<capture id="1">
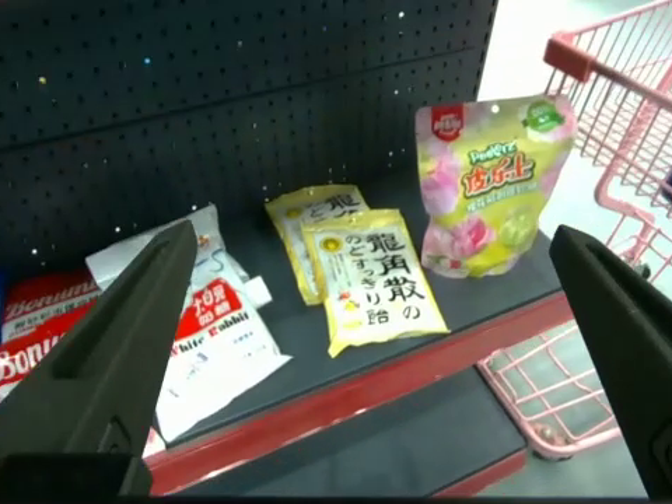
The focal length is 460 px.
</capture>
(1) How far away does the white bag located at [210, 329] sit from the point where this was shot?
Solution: 18.3 inches
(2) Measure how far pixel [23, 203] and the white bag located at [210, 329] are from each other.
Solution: 10.3 inches
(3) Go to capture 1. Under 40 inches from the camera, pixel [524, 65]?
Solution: no
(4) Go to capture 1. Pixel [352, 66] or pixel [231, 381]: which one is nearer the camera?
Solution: pixel [231, 381]
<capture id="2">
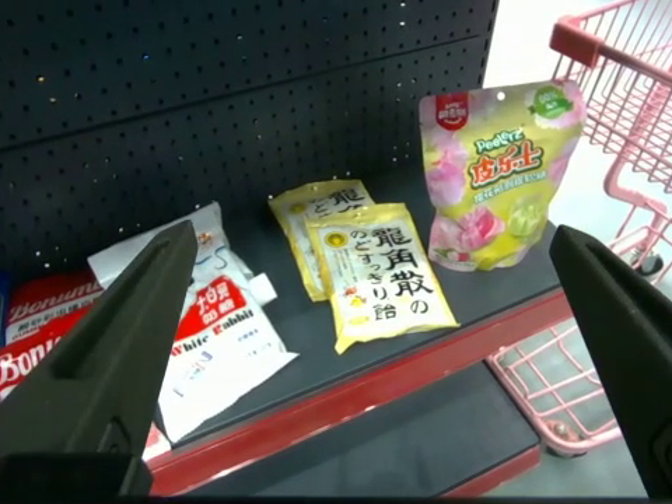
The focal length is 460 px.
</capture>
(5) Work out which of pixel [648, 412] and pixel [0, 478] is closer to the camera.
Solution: pixel [0, 478]
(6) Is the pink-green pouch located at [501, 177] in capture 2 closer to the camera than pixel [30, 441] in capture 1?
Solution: no
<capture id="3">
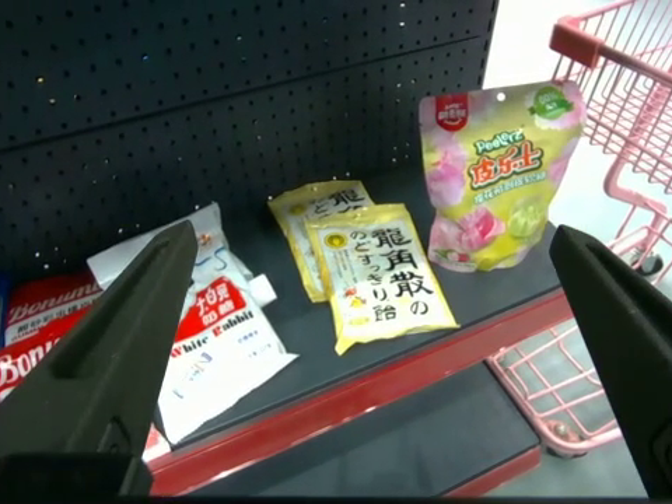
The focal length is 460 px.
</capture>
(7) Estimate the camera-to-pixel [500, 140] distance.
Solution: 18.2 inches
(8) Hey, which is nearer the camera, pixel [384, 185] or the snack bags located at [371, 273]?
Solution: the snack bags located at [371, 273]
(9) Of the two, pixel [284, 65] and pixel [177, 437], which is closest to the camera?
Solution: pixel [177, 437]
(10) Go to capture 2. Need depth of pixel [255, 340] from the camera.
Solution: 18.0 inches
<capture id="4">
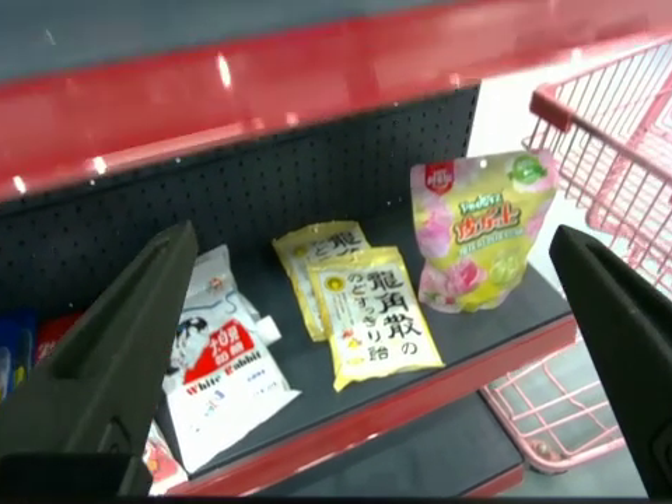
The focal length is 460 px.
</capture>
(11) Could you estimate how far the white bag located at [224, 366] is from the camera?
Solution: 20.2 inches
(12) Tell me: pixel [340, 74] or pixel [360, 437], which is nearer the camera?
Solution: pixel [340, 74]
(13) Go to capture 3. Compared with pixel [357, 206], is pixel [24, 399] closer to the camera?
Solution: yes
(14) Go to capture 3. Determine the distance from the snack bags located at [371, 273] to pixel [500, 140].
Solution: 7.6 inches
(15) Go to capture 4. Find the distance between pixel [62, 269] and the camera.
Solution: 22.7 inches
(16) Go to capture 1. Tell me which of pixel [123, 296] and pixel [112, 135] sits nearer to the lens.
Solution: pixel [123, 296]
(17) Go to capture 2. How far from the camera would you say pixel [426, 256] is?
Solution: 22.1 inches
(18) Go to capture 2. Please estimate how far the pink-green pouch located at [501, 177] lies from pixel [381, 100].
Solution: 8.2 inches
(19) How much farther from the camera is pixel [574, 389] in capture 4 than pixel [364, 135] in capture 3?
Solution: 16.8 inches
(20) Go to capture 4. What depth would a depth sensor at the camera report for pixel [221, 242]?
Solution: 25.7 inches
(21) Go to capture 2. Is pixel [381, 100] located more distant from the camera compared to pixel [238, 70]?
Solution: yes
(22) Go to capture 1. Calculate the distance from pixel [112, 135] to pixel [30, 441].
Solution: 19.9 inches
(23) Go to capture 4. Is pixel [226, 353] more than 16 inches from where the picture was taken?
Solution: yes
